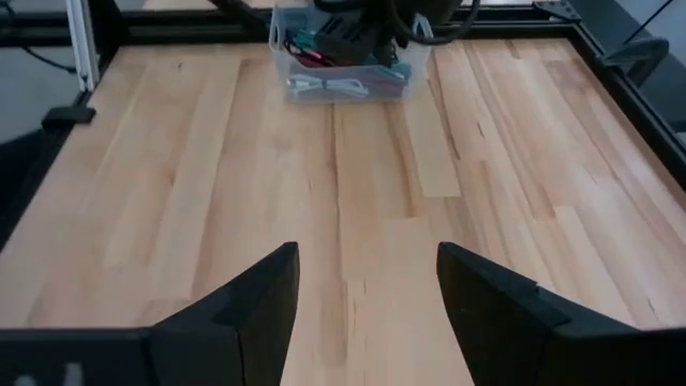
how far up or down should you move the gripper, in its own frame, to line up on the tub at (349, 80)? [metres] up by 0.037 m
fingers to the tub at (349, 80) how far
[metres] 0.377 m
